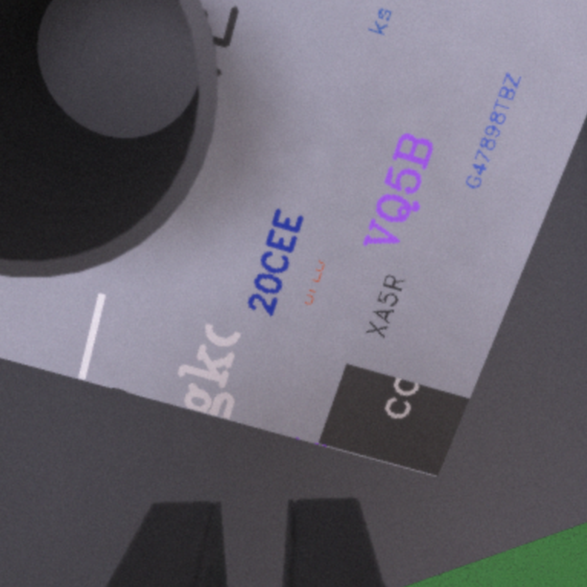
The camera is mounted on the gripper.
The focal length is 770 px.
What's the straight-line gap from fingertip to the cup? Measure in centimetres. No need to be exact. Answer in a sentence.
Measured from the fingertips, the cup is 13 centimeters away.
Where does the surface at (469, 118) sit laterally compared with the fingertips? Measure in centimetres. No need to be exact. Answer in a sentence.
The lateral move that lines the hand up with the surface at (469, 118) is 5 centimeters right.
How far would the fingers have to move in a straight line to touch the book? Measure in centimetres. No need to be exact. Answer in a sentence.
The separation between the fingertips and the book measures 12 centimeters.
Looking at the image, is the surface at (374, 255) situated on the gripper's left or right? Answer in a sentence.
In the photo, the surface at (374, 255) is found to the right of the gripper.
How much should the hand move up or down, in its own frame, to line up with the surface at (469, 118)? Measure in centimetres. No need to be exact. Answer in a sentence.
The TCP, moving up or down in the tool frame to center on the surface at (469, 118), needs to go 5 centimeters up.
